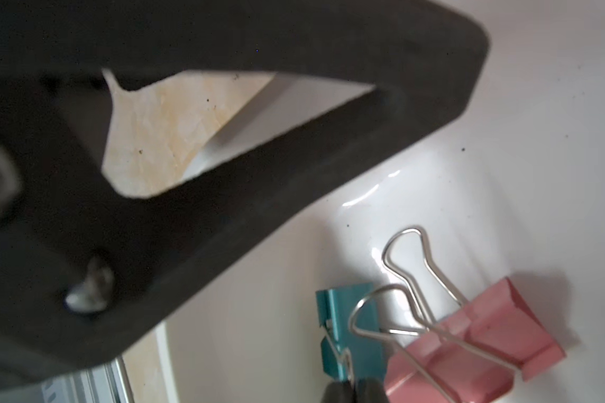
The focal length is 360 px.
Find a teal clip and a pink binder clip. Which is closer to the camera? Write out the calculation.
Teal clip: at (338, 300), depth: about 13.9 cm
Pink binder clip: at (489, 342), depth: about 11.2 cm
Depths: 11.2 < 13.9
Closer to the camera: pink binder clip
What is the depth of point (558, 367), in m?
0.110
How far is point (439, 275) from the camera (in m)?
0.129
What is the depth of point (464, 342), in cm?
11.4
